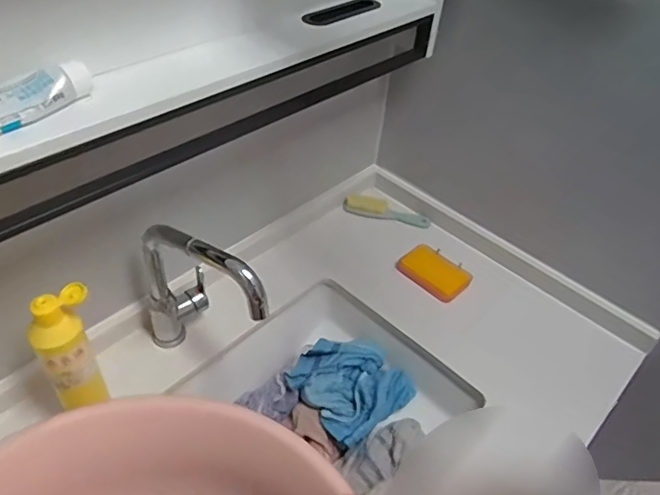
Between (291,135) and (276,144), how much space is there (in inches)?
1.47

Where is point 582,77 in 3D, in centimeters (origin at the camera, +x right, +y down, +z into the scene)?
(29.7, -19.9, 63.9)

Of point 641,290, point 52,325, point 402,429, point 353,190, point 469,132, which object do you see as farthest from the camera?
point 353,190

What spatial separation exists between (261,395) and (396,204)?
0.425 metres

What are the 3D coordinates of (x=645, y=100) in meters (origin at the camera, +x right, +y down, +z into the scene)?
(0.378, -0.176, 0.651)

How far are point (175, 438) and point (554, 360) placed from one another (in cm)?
60.1

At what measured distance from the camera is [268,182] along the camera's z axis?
1102 millimetres

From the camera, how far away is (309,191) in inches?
44.46

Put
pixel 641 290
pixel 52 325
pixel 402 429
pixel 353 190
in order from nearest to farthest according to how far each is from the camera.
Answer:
pixel 52 325, pixel 402 429, pixel 641 290, pixel 353 190

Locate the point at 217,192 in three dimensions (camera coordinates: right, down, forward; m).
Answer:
(-0.224, -0.110, 1.085)

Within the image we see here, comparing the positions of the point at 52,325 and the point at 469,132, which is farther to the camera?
the point at 469,132

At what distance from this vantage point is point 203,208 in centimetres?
109.1

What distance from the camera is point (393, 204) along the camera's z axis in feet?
3.289

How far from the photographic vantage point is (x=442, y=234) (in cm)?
98.5

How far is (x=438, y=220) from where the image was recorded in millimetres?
989

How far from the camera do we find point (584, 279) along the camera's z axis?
87.6 centimetres

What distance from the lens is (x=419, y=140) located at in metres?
1.016

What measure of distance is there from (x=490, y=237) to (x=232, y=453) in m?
0.589

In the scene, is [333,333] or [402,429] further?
[333,333]

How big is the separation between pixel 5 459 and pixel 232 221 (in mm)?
681

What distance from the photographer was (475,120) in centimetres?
88.4

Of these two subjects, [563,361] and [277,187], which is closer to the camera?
[563,361]

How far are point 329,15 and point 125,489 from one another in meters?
0.606
